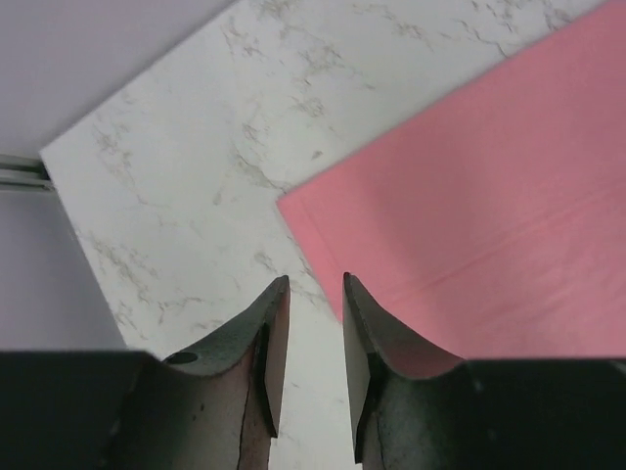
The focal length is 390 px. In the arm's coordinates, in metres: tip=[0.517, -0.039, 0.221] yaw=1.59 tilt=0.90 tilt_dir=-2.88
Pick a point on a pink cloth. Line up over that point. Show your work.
Pink cloth: pixel (479, 217)
Spot straight below the gripper: (383, 254)
Offset right in the picture ≈ 0.082 m
Offset up in the picture ≈ 0.031 m
Picture right, in the arm's axes = (cos(yaw), sin(yaw)) = (cos(1.59), sin(1.59)) = (-0.019, 1.000)
Picture up, in the arm's axes = (-sin(yaw), cos(yaw)) = (-1.000, -0.019)
Move = offset right * picture right + offset up * picture up = 0.082 * (-0.019, 1.000) + 0.031 * (-1.000, -0.019) = (-0.033, 0.081) m
New position = tip + move = (0.517, -0.039) + (-0.033, 0.081) = (0.484, 0.042) m
Distance to move = sqrt((-0.033)^2 + 0.081^2) = 0.087 m
Lined up before the move (within 0.02 m)? 0.087 >= 0.02, so no
